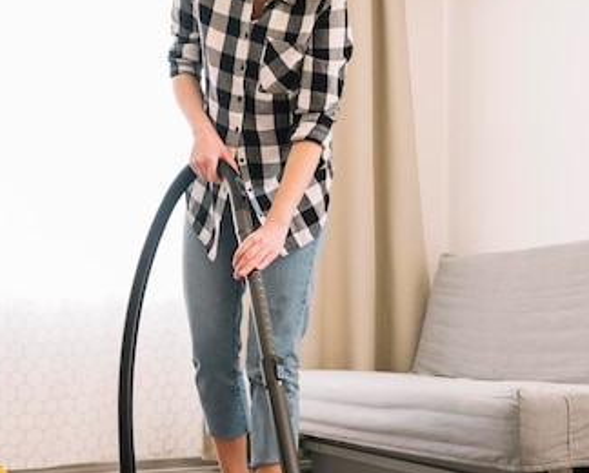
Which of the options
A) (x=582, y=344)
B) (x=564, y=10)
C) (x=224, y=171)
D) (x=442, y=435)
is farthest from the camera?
(x=564, y=10)

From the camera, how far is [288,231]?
1.96 m

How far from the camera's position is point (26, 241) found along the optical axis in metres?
3.43

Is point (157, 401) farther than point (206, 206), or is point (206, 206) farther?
point (157, 401)

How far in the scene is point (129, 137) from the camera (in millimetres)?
3586

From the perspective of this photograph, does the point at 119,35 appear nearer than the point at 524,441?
No

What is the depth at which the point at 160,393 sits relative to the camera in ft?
11.7

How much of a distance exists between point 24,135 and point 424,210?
153 cm

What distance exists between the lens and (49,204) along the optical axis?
347cm

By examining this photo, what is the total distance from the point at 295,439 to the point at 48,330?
1867mm

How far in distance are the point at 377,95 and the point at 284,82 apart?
76.3 inches

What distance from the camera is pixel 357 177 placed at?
12.4 ft

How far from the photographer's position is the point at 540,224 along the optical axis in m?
3.53

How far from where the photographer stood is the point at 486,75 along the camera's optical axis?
153 inches

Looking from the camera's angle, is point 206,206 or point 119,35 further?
point 119,35

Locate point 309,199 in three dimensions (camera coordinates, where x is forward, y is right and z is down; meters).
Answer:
(2.00, 0.03, -0.07)

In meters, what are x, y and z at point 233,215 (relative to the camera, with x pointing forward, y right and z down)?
(1.90, -0.11, -0.04)

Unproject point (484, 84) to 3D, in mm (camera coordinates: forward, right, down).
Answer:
(3894, 713, -568)

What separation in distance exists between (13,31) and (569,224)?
6.45ft

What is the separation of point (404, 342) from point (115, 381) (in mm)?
1069

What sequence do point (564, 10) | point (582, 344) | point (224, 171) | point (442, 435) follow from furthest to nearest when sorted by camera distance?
point (564, 10), point (582, 344), point (442, 435), point (224, 171)

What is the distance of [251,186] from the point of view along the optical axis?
2.06 meters

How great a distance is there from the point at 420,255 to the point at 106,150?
122 cm
